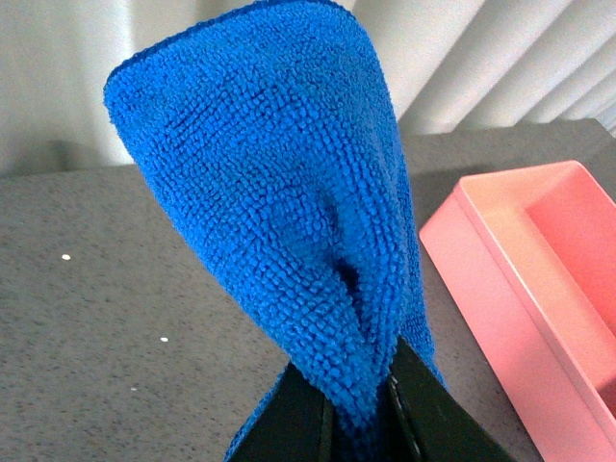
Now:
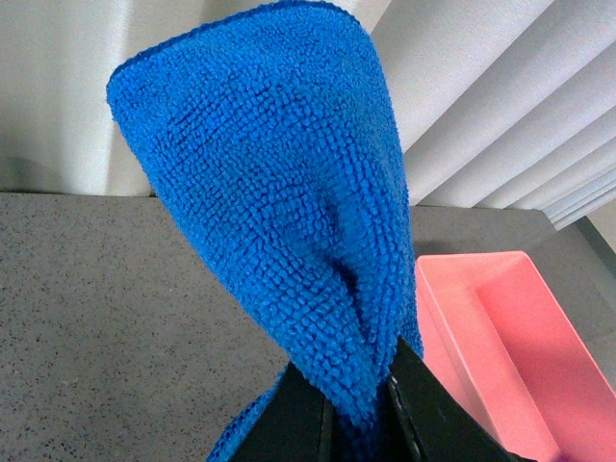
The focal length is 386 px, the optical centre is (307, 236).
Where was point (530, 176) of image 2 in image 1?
[579, 79]
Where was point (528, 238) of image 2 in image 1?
[581, 150]
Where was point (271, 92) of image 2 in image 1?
moved
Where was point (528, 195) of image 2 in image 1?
[575, 105]
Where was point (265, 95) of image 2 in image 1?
moved
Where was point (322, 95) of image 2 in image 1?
moved
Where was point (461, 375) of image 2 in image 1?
[519, 291]
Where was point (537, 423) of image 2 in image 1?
[605, 335]
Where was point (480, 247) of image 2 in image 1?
[527, 166]
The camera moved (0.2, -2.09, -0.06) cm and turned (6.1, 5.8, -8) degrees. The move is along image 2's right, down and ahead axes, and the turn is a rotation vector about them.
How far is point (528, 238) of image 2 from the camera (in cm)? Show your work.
In image 1: (581, 150)
Lens distortion: small
With the camera's turn undone = (581, 150) rotated by (-6.1, -5.8, 8) degrees = (529, 229)
Parallax in y = 229 - 238 = -9 px, too small to triangulate
Depth by eye ≈ 84.9 cm
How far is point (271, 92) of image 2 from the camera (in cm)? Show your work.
In image 1: it moved, so can't triangulate
Depth by eye ≈ 9.6 cm
